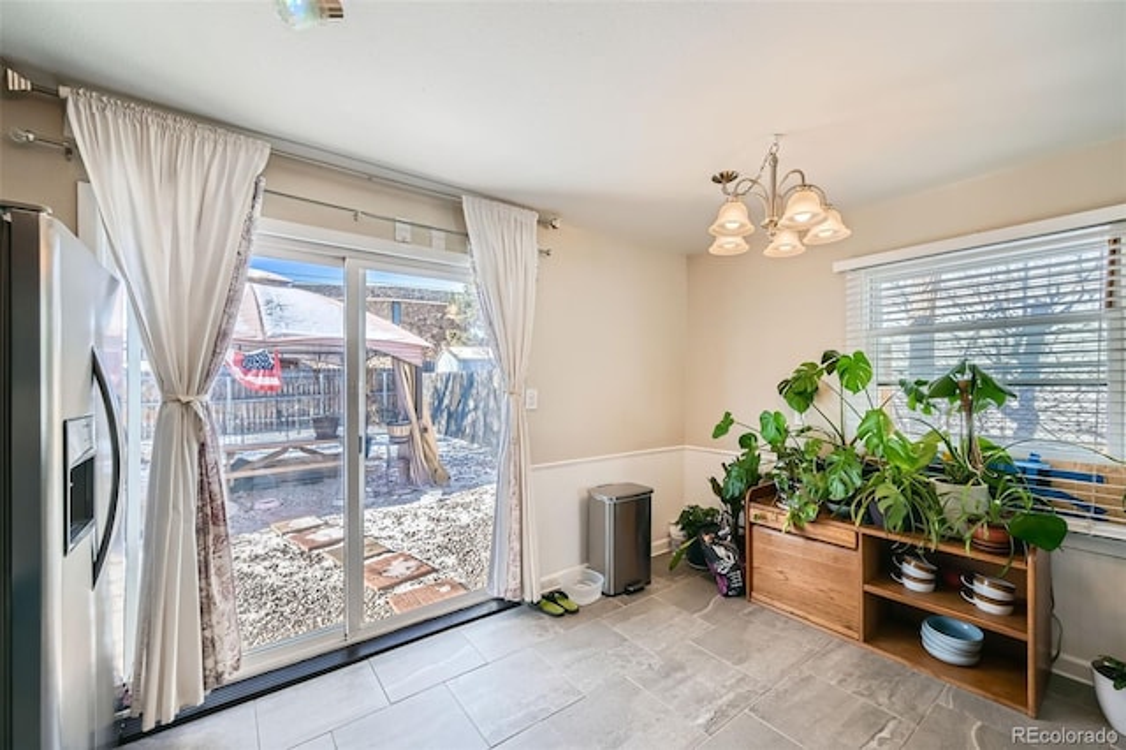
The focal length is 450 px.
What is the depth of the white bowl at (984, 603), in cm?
208.4
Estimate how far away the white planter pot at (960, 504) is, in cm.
212.5
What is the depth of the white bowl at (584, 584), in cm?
289.6
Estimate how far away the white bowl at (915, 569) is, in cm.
234.0
